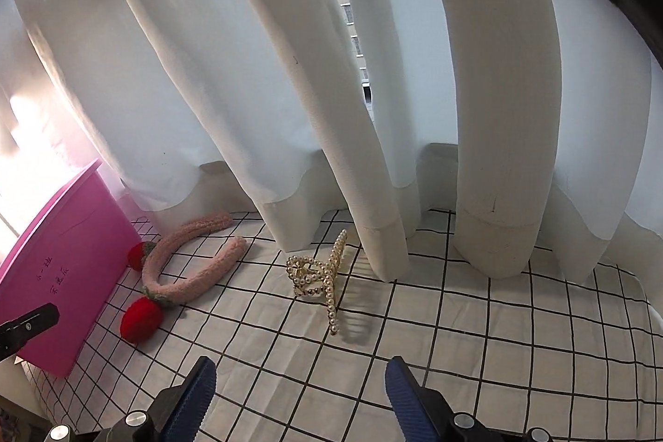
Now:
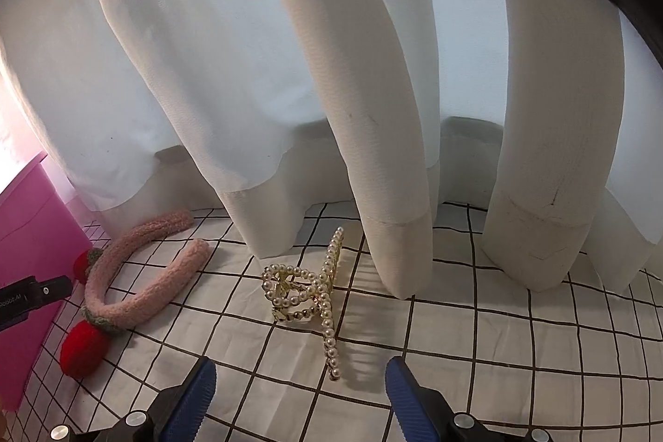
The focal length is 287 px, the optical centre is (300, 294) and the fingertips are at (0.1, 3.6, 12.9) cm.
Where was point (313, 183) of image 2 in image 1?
[326, 195]
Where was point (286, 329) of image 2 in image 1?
[303, 302]
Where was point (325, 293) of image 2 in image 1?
[329, 276]
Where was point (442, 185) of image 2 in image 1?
[424, 197]
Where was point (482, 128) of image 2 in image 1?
[456, 151]
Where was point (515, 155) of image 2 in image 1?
[467, 173]
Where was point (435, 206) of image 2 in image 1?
[417, 213]
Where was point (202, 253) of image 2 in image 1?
[241, 247]
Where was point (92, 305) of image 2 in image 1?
[150, 285]
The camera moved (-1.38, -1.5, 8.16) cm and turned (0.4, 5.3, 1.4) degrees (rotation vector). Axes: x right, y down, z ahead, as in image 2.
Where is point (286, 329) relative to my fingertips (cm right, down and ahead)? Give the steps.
Same point in image 1: (303, 302)
Lens distortion: small
Corrected for the turn = (303, 302) rotated by (-0.4, -5.3, -1.4) degrees = (277, 304)
Parallax in y = 304 − 329 = -25 px
Pixels from centre = 304 − 294 = 10 px
Depth = (focal length × move down − pixels from centre × move ahead) / parallax = (287 × (-1.5) − 10 × 8.16) / (-25) = (-430.5 − 81.6) / (-25) = -512.1 / (-25) = 20.5 cm
Right of the camera = (x − centre x) × depth / focal length = (286 − 300) × 20.5 / 287 = -1.0 cm
Down from the camera = (y − centre y) × depth / focal length = (329 − 294) × 20.5 / 287 = 2.5 cm
Offset = (right, down, depth) − fingertips = (-1.0, 2.5, 20.5) − (0.1, 3.6, 12.9) = (-1.1, -1.1, 7.6) cm
Is that point where the fingertips would close? no
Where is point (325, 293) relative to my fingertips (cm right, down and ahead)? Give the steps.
Same point in image 1: (329, 276)
Lens distortion: small
Corrected for the turn = (329, 276) rotated by (-0.4, -5.3, -1.4) degrees = (302, 278)
Parallax in x = 302 − 325 = -23 px
Pixels from centre = 302 − 300 = 2 px
Depth = (focal length × move right − pixels from centre × move ahead) / parallax = (287 × (-1.38) − 2 × 8.16) / (-23) = (-396.06 − 16.32) / (-23) = -412.38 / (-23) = 17.9 cm
Right of the camera = (x − centre x) × depth / focal length = (325 − 300) × 17.9 / 287 = 1.6 cm
Down from the camera = (y − centre y) × depth / focal length = (293 − 294) × 17.9 / 287 = -0.1 cm
Offset = (right, down, depth) − fingertips = (1.6, -0.1, 17.9) − (0.1, 3.6, 12.9) = (1.5, -3.7, 5.0) cm
Is that point where the fingertips would close? no
